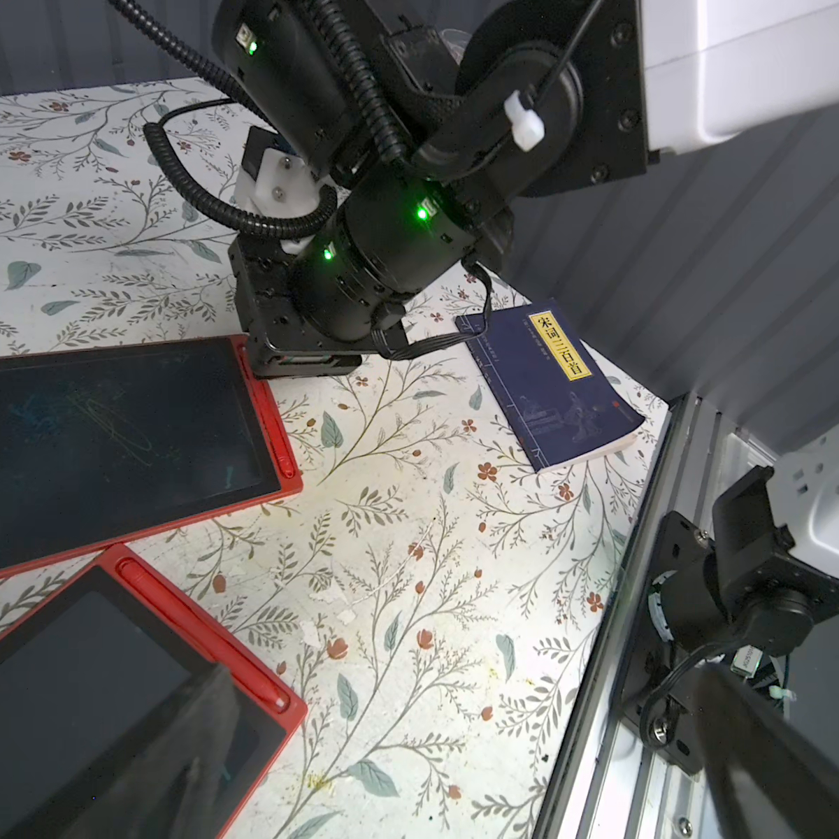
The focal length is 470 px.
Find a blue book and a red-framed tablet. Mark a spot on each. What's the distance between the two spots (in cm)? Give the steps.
Blue book: pixel (569, 414), depth ≈ 46.7 cm
Red-framed tablet: pixel (1, 464), depth ≈ 27.4 cm
Offset across the image ≈ 37.7 cm
Depth offset = 46.7 − 27.4 = 19.3 cm
Distance = √(offset across the image² + depth offset²) = √(37.7² + 19.3²) = 42.4 cm
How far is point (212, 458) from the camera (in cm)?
32.2
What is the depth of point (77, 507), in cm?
27.6
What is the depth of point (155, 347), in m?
0.35
